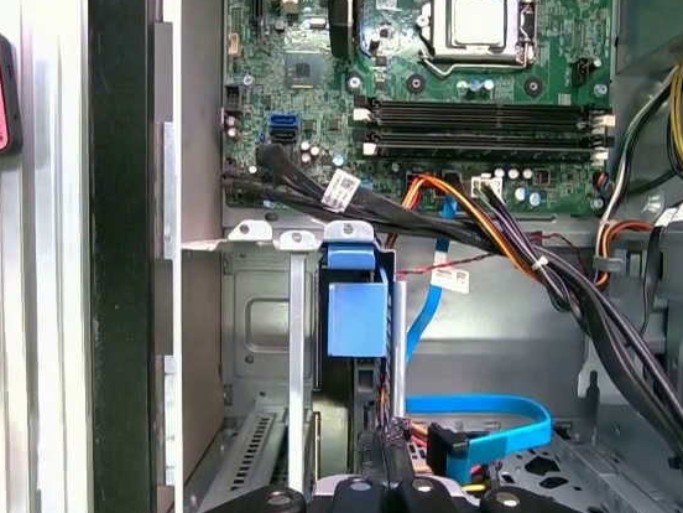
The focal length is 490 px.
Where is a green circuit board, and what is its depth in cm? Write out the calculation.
Position in the image: (282, 70)
Endpoints: (225, 80), (609, 85)
Apparent size = √((609 − 225)² + (85 − 80)²) = 384 px
True size ≈ 24.2 cm
Distance from the camera = focal length × true size ÷ apparent size = 490 × 24.2 ÷ 384 = 30.9 cm
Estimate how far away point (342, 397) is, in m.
0.179
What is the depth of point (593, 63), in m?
0.300
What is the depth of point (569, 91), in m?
0.310
